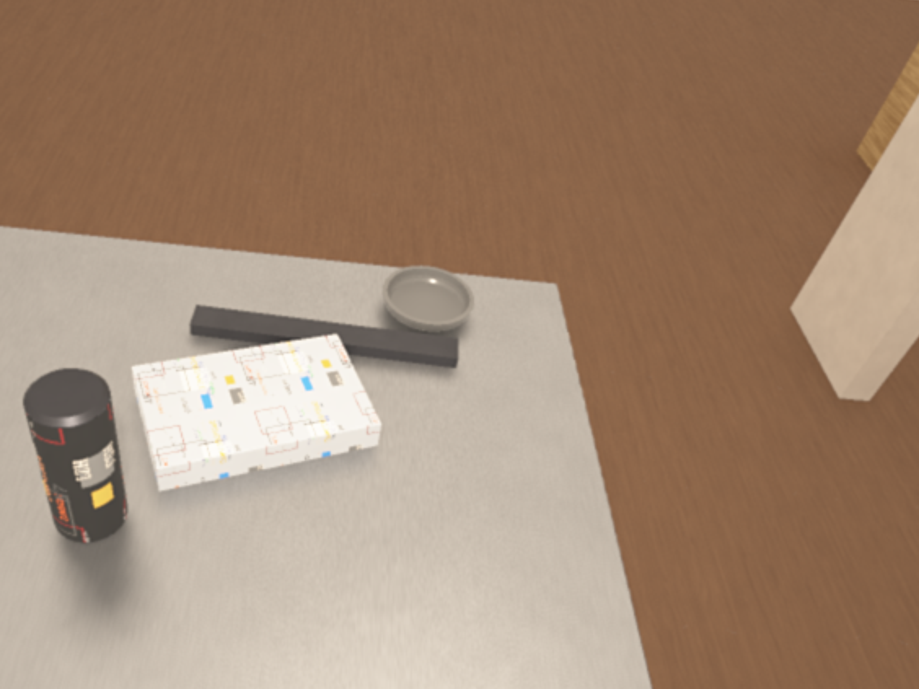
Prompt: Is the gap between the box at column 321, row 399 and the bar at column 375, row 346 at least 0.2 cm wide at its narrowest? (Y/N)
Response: Y.

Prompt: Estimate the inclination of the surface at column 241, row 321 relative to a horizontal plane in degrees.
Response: 1

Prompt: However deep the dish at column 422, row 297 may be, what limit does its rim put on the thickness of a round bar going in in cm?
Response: 8.5

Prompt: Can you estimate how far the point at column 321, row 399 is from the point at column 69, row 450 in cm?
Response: 22.7

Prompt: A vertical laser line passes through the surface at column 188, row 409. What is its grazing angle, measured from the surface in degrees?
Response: 90

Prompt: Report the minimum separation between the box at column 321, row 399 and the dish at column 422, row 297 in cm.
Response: 7.9

